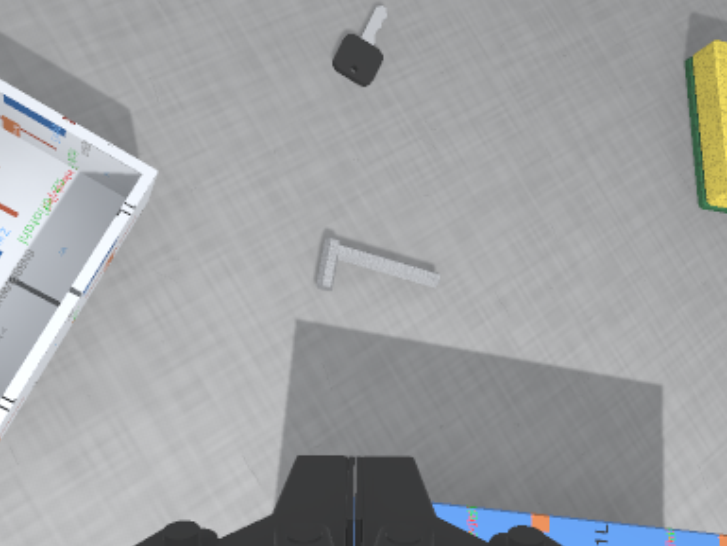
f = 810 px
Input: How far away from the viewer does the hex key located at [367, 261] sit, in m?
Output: 0.387 metres
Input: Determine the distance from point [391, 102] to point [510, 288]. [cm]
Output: 11.4 centimetres
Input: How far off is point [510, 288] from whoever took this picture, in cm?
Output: 42.0 centimetres
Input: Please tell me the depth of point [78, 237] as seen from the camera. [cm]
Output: 34.5 centimetres
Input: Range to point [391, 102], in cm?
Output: 42.3 centimetres
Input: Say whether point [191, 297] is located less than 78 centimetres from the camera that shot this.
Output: yes
